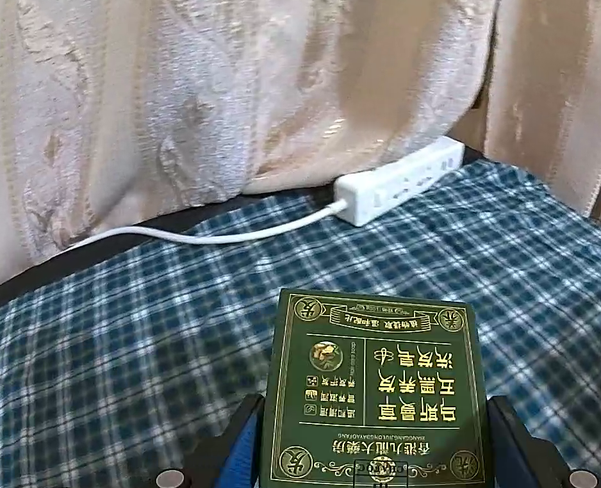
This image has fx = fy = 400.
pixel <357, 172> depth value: 38 cm
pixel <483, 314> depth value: 27 cm
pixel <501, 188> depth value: 43 cm
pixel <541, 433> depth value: 19 cm
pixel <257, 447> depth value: 10 cm
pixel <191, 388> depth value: 25 cm
